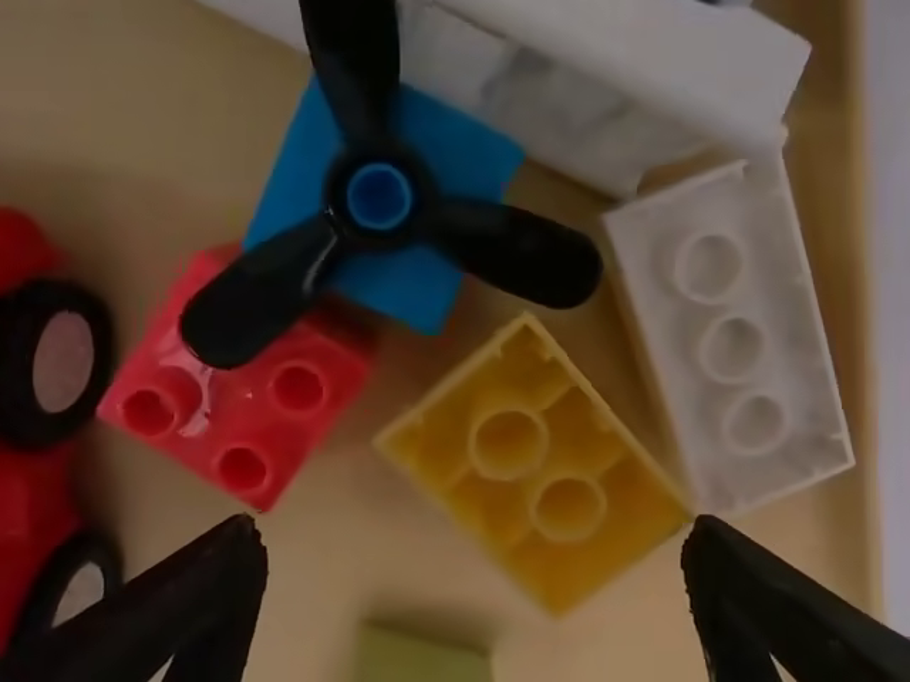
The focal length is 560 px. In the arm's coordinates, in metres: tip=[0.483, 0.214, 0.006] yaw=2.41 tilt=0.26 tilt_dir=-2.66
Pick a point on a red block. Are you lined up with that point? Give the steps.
Red block: pixel (242, 384)
Where the gripper would land: (469, 542)
Offset right in the picture ≈ -0.037 m
Offset up in the picture ≈ 0.029 m
Picture right, in the arm's axes = (cos(yaw), sin(yaw)) = (cos(2.41), sin(2.41)) = (-0.744, 0.668)
Picture up, in the arm's axes = (-sin(yaw), cos(yaw)) = (-0.668, -0.744)
Move = offset right · picture right + offset up · picture up = -0.037 · (-0.744, 0.668) + 0.029 · (-0.668, -0.744) = (0.008, -0.046) m
Goal = tip + move = (0.483, 0.214) + (0.008, -0.046) = (0.491, 0.168) m
Distance to move = √(0.008² + (-0.046)²) = 0.047 m
Lined up (within 0.02 m)? 0.047 ≥ 0.02, so no
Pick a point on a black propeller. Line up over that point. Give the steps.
Black propeller: pixel (378, 198)
Where the gripper would land: (469, 542)
Offset right in the picture ≈ -0.013 m
Offset up in the picture ≈ 0.058 m
Picture right, in the arm's axes = (cos(yaw), sin(yaw)) = (cos(2.41), sin(2.41)) = (-0.744, 0.668)
Picture up, in the arm's axes = (-sin(yaw), cos(yaw)) = (-0.668, -0.744)
Move = offset right · picture right + offset up · picture up = -0.013 · (-0.744, 0.668) + 0.058 · (-0.668, -0.744) = (-0.029, -0.052) m
Goal = tip + move = (0.483, 0.214) + (-0.029, -0.052) = (0.454, 0.162) m
Distance to move = √((-0.029)² + (-0.052)²) = 0.060 m
Already lined up (within 0.02 m)? 0.060 ≥ 0.02, so no
